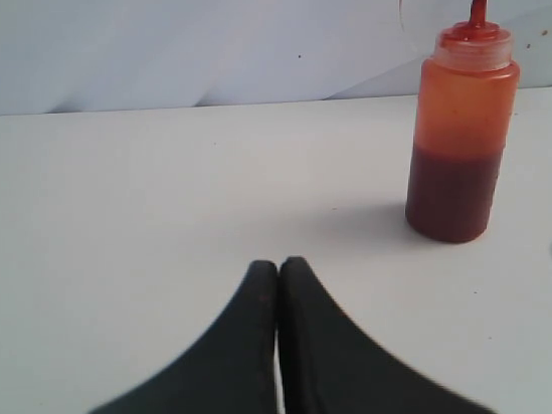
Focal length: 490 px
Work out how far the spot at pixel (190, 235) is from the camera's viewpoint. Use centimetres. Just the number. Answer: 45.5
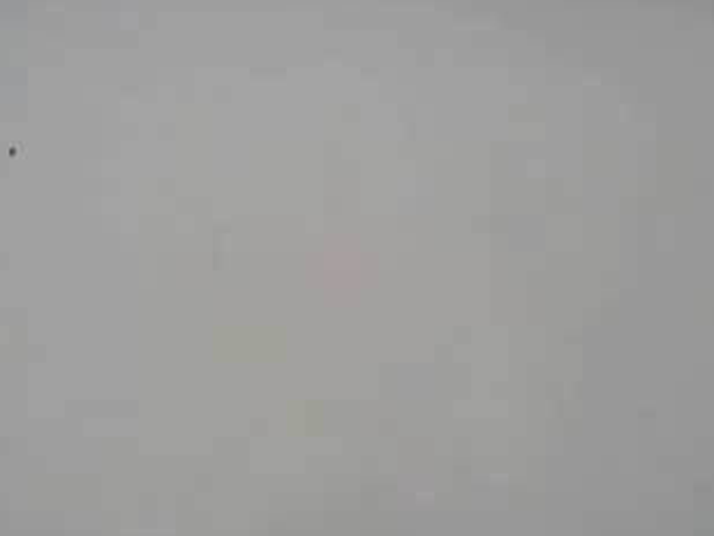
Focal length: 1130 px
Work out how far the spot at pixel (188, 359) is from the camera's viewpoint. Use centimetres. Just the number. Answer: 23.9
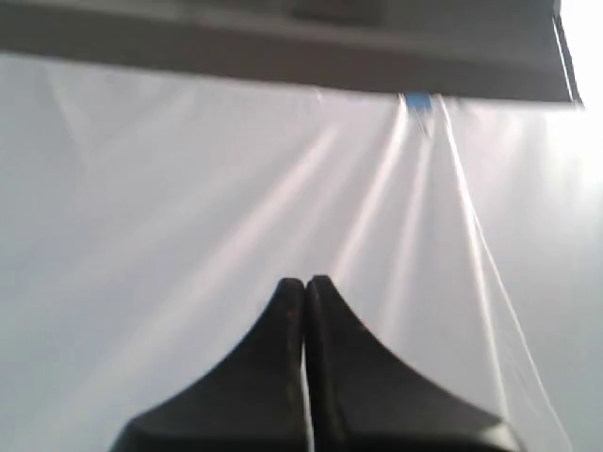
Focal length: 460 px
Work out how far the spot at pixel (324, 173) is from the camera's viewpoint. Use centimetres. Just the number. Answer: 55.9
